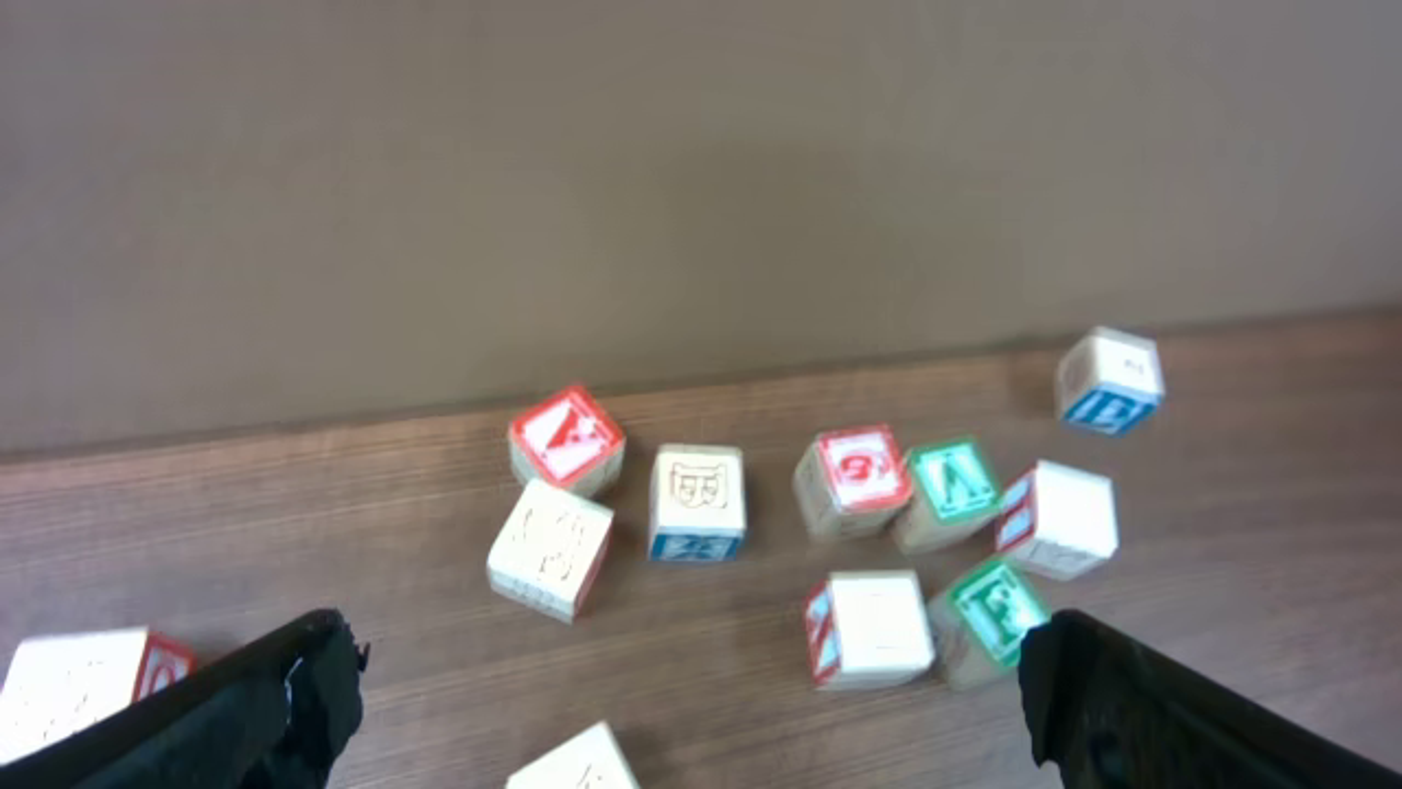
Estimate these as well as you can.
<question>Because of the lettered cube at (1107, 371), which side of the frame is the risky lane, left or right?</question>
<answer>right</answer>
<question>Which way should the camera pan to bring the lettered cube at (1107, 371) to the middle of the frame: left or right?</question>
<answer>right</answer>
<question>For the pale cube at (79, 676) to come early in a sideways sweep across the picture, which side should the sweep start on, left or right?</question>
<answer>left</answer>
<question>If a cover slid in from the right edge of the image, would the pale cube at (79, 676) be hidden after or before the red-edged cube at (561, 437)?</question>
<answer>after</answer>
